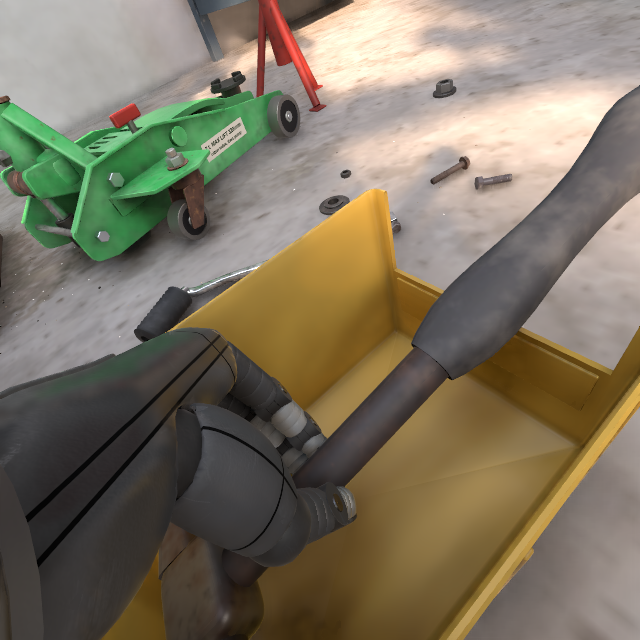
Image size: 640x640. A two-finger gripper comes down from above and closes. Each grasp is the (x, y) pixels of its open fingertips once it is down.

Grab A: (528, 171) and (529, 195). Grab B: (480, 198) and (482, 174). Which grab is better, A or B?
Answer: B

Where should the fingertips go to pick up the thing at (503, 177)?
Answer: [[483, 173], [488, 198]]

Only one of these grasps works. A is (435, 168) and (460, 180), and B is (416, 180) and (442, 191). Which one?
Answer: A

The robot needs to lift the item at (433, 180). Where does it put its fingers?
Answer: [[438, 165], [462, 182]]

